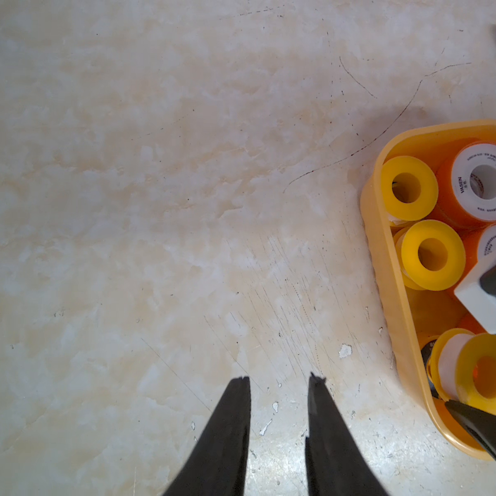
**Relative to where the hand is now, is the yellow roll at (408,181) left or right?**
right

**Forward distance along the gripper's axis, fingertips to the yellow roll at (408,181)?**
approximately 19.2 centimetres

